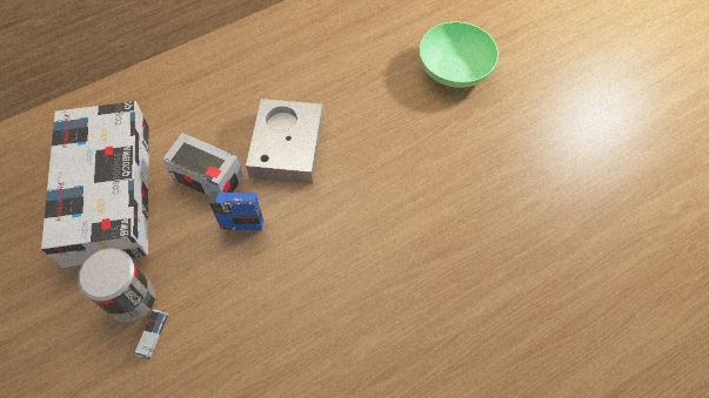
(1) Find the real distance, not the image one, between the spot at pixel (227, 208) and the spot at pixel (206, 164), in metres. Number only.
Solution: 0.092
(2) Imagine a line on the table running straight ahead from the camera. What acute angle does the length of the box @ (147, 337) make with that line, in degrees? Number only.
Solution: 14
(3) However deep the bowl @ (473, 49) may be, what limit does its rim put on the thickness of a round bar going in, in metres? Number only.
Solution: 0.135
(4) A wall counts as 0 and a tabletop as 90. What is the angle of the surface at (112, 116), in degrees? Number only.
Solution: 90
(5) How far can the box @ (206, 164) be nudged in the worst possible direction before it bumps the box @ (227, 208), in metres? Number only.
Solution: 0.027
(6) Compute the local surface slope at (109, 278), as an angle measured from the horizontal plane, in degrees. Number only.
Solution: 0
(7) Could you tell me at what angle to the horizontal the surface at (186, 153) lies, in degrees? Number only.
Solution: 0
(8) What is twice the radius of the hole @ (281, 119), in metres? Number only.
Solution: 0.053
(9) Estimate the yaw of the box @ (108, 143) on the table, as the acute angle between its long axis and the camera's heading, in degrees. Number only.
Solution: 10
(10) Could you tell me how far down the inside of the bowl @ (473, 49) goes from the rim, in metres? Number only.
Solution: 0.045
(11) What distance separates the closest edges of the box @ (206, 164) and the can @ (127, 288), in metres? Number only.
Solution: 0.161
